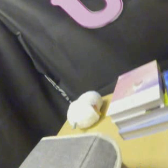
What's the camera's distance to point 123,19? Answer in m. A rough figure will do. 0.71m
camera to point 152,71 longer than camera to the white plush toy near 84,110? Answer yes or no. No
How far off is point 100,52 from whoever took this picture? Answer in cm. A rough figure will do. 85cm
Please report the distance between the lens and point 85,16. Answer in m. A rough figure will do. 0.78m
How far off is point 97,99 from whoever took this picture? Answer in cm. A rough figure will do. 69cm
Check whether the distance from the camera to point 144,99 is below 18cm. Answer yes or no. No
